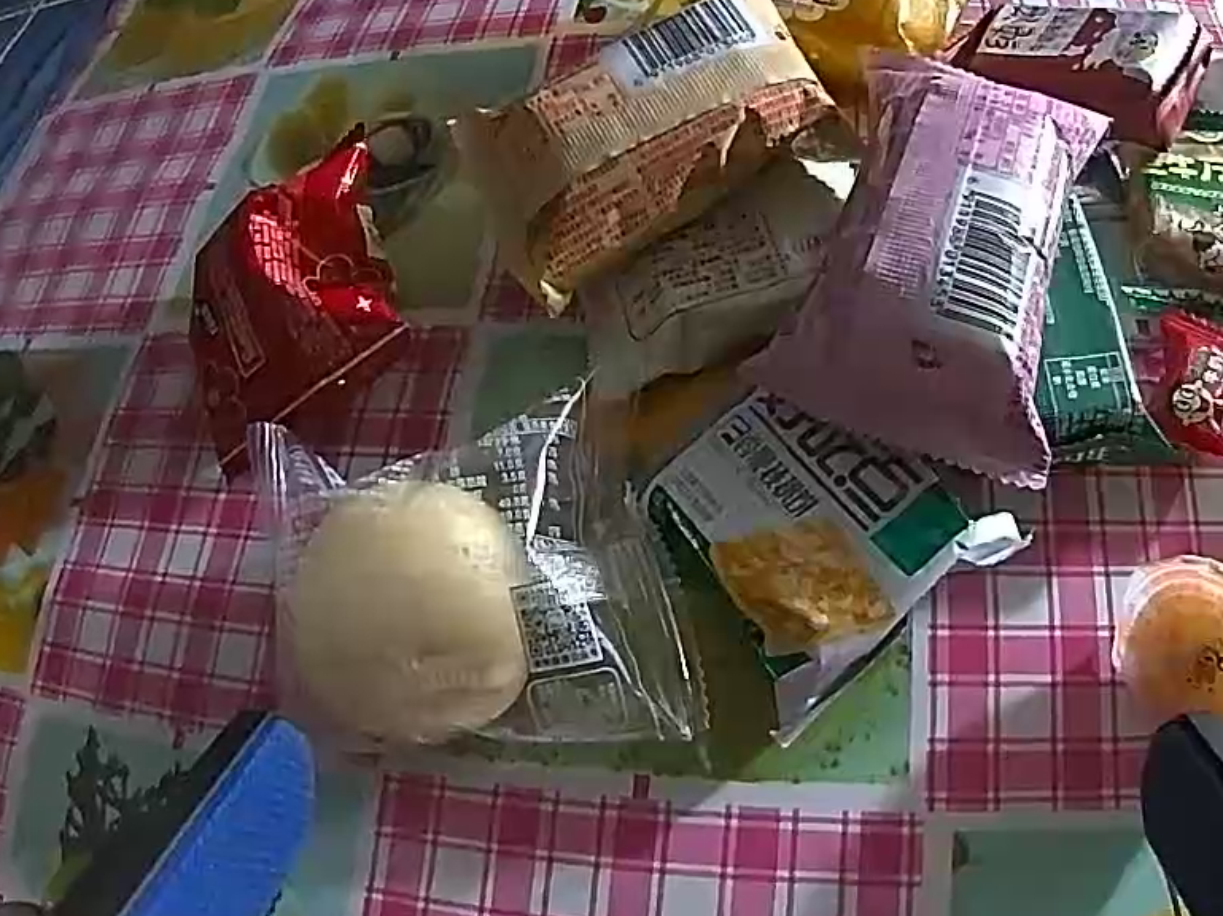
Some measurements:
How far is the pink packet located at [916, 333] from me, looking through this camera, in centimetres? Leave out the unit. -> 18.6
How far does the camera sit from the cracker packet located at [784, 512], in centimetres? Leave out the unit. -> 20.1
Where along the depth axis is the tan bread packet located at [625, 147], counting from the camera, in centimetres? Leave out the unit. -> 22.4
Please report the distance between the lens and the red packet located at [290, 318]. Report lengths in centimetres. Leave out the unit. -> 22.9
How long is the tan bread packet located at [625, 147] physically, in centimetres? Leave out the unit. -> 8.7
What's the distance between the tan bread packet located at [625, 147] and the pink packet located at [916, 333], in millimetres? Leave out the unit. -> 86
